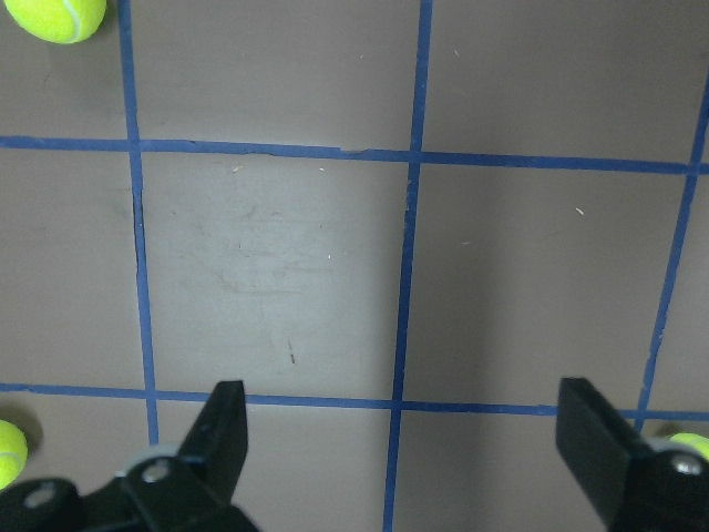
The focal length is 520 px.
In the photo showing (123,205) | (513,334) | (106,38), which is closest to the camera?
(106,38)

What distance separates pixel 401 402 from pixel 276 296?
0.530 feet

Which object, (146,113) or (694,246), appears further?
(694,246)

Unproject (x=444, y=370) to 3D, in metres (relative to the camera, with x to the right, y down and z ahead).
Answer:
(0.078, 0.103, 0.500)

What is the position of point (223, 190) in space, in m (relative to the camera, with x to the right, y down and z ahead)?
(-0.123, -0.065, 0.454)

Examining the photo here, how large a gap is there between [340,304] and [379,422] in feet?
0.428

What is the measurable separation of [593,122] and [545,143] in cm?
4.2

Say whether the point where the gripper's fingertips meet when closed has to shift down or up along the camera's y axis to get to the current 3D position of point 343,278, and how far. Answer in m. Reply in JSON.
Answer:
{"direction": "up", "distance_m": 0.025}

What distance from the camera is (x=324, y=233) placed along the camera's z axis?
464 mm

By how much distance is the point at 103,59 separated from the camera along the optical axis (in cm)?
42.5

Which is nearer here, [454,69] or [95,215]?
[454,69]

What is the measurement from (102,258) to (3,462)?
21.2 centimetres

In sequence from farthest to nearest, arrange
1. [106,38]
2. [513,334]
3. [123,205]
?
[513,334] → [123,205] → [106,38]

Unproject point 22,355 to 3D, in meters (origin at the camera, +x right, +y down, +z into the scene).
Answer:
(-0.329, 0.088, 0.498)

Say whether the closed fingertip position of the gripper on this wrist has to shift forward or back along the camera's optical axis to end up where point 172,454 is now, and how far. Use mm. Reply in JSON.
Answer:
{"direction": "back", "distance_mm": 51}

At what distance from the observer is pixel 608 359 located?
1.626 ft

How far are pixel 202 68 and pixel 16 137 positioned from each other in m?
0.174

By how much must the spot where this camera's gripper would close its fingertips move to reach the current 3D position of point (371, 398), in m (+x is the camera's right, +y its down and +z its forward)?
(-0.004, 0.093, 0.350)

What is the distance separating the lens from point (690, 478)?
0.094 metres

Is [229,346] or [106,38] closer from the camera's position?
[106,38]

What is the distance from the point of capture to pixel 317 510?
54.4 centimetres

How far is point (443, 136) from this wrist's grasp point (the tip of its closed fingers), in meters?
0.322

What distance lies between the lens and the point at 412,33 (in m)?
0.419

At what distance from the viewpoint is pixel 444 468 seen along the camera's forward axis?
53.0 cm

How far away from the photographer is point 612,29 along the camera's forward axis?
0.416 m

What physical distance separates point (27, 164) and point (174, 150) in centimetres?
13.0

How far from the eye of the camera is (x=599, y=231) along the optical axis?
1.514ft
